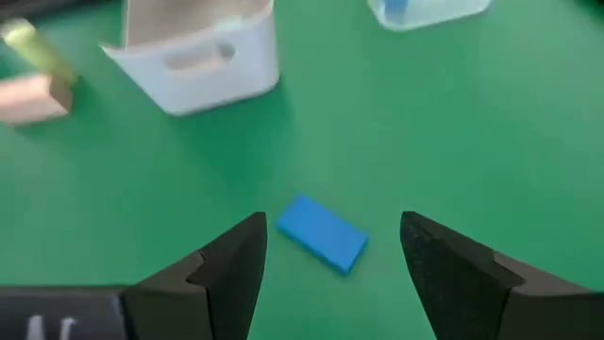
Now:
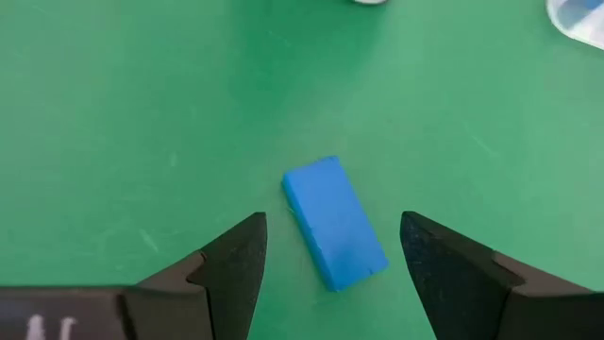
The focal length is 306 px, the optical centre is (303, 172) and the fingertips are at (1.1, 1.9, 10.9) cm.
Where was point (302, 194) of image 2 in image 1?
[289, 224]
